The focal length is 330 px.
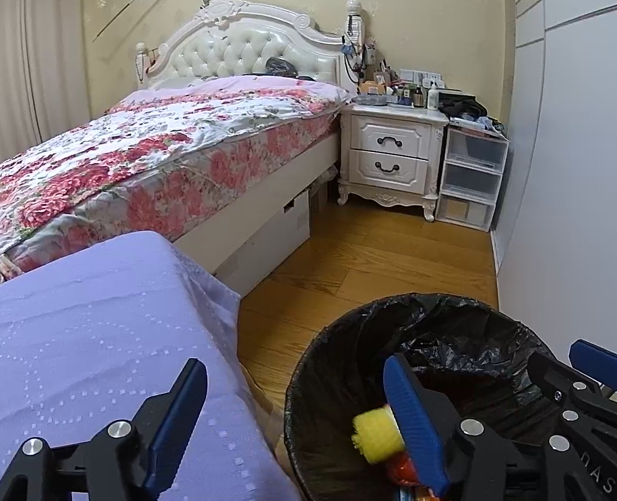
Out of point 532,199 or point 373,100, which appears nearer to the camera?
point 532,199

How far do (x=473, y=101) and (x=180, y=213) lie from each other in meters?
1.453

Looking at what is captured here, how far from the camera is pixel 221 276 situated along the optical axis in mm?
1018

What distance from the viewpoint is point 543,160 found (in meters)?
0.812

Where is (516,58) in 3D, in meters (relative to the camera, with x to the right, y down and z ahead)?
(1.086, -1.035, 1.221)

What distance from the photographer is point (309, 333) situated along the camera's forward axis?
1.026 metres

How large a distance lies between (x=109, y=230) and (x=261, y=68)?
177.0 centimetres

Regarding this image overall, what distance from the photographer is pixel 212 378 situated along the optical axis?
0.167 meters

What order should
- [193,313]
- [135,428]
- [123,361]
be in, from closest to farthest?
[135,428] < [123,361] < [193,313]

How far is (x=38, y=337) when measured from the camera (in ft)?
0.613

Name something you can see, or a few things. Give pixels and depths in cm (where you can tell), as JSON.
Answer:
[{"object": "lilac cloth", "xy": [41, 350], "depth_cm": 17.5}, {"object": "yellow foam net sleeve", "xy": [375, 435]}]

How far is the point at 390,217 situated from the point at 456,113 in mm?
671

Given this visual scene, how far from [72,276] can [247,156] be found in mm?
745

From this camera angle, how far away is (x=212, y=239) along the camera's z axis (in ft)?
2.895

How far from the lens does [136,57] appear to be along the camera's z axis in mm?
2193

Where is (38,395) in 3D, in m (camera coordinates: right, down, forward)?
(-0.178, 0.091, 0.142)

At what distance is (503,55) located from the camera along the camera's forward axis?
53.74 inches
